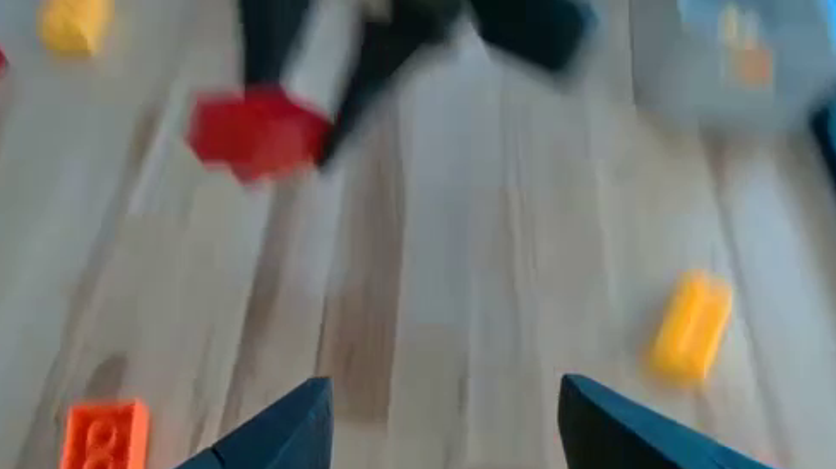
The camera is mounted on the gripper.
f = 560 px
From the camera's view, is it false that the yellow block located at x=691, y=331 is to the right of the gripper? no
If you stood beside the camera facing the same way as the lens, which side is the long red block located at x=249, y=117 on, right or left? left
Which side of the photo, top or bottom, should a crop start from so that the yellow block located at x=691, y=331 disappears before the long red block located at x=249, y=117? bottom
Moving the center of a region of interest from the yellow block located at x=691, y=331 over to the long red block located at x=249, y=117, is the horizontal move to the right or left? left
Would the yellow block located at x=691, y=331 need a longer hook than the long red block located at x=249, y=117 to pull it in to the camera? yes
